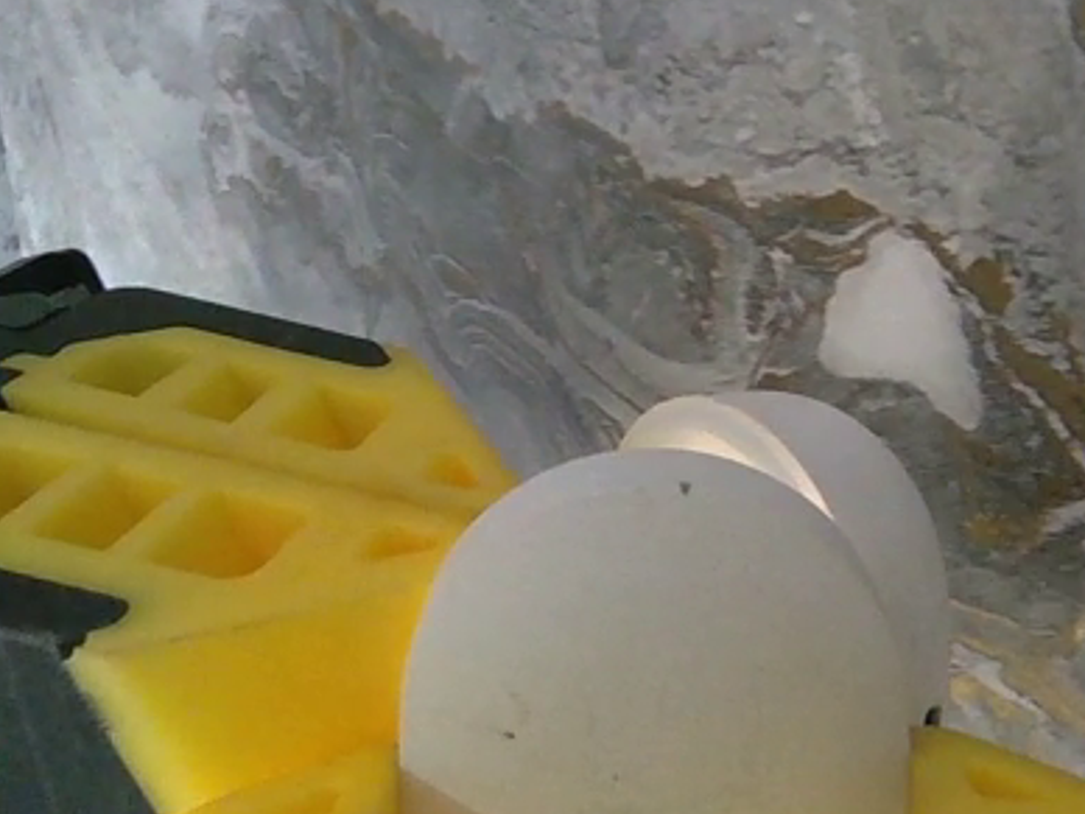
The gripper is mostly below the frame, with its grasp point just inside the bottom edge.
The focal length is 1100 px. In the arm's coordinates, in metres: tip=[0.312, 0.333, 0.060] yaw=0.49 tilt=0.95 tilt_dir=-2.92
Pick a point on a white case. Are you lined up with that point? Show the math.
White case: at (652, 720)
Where the gripper would land if it went straight down: (650, 795)
Gap right in the picture ≈ 0.010 m
Gap up in the picture ≈ 0.015 m
Picture right, in the arm's axes = (cos(yaw), sin(yaw)) = (cos(0.49), sin(0.49)) = (0.882, 0.471)
Picture up, in the arm's axes = (-sin(yaw), cos(yaw)) = (-0.471, 0.882)
Move = gap right · picture right + gap up · picture up = 0.010 · (0.882, 0.471) + 0.015 · (-0.471, 0.882) = (0.002, 0.018) m
Target = tip + move = (0.312, 0.333) + (0.002, 0.018) = (0.314, 0.351) m
Length of the move = √(0.002² + 0.018²) = 0.018 m
Lined up (within 0.02 m)? 0.018 < 0.02, so yes
